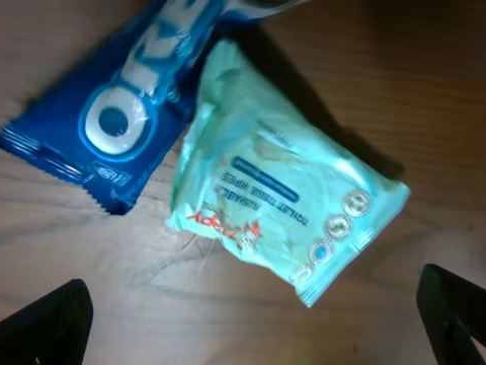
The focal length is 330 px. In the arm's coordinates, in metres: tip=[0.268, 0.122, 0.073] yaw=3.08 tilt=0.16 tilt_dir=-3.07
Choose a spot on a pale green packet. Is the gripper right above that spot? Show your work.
Pale green packet: pixel (275, 193)
Going straight down, the gripper lands at: (226, 217)
Offset right in the picture: about 0.024 m
Offset up in the picture: about 0.005 m
Picture right, in the arm's axes = (cos(yaw), sin(yaw)) = (cos(3.08), sin(3.08)) = (-0.998, 0.062)
Picture up, in the arm's axes = (-sin(yaw), cos(yaw)) = (-0.062, -0.998)
Move = offset right * picture right + offset up * picture up = 0.024 * (-0.998, 0.062) + 0.005 * (-0.062, -0.998) = (-0.024, -0.004) m
Target = tip + move = (0.268, 0.122) + (-0.024, -0.004) = (0.244, 0.118) m
Length of the move = sqrt((-0.024)^2 + (-0.004)^2) = 0.024 m
Lined up (within 0.02 m)? 0.024 >= 0.02, so no
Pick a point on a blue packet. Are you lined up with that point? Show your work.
Blue packet: pixel (96, 133)
Going straight down, the gripper lands at: (226, 217)
Offset right in the picture: about -0.046 m
Offset up in the picture: about 0.038 m
Picture right, in the arm's axes = (cos(yaw), sin(yaw)) = (cos(3.08), sin(3.08)) = (-0.998, 0.062)
Picture up, in the arm's axes = (-sin(yaw), cos(yaw)) = (-0.062, -0.998)
Move = offset right * picture right + offset up * picture up = -0.046 * (-0.998, 0.062) + 0.038 * (-0.062, -0.998) = (0.044, -0.041) m
Target = tip + move = (0.268, 0.122) + (0.044, -0.041) = (0.312, 0.081) m
Length of the move = sqrt(0.044^2 + (-0.041)^2) = 0.060 m
Lined up (within 0.02 m)? 0.060 >= 0.02, so no
